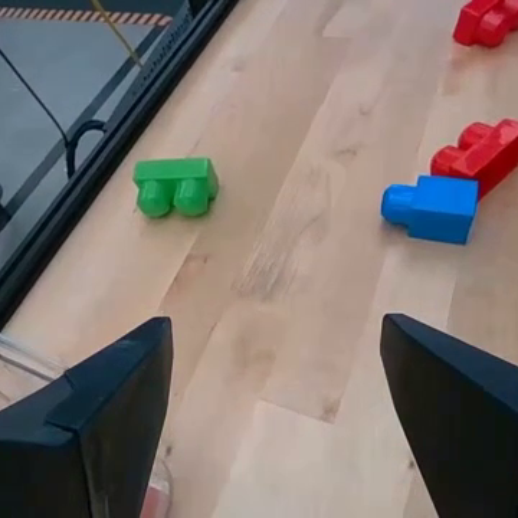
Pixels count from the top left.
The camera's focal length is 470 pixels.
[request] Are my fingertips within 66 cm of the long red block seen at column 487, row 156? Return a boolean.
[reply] true
